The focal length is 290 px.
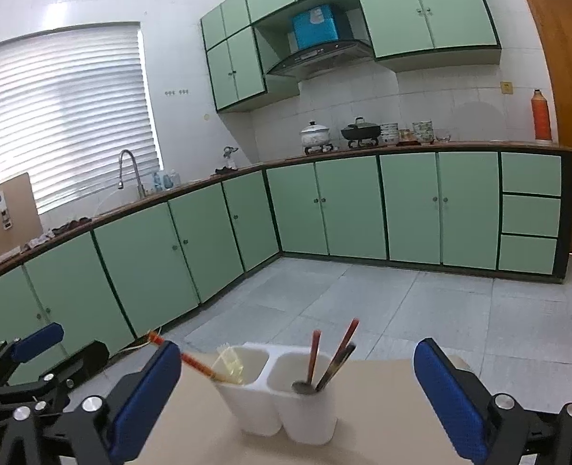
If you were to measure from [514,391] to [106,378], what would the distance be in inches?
75.69

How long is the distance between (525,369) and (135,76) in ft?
9.993

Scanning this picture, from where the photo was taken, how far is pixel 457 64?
1501 millimetres

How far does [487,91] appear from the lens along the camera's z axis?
4.878 feet

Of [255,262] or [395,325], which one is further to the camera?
[255,262]

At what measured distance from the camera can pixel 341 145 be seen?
2.405 meters

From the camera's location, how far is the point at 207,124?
8.112 ft

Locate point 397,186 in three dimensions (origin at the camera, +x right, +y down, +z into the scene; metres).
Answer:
(0.675, -0.286, 1.659)

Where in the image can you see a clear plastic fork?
[231, 365]

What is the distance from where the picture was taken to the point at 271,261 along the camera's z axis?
243.6 cm

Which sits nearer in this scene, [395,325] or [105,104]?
[395,325]

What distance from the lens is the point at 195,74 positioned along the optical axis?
7.606ft

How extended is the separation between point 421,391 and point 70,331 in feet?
5.273

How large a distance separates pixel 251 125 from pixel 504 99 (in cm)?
236.1

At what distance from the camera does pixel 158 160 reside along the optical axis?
7.011 ft

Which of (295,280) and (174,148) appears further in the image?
(174,148)

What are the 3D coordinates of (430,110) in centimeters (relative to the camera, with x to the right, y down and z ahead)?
(104.7, -92.3, 181.9)

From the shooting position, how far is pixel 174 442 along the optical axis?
341mm
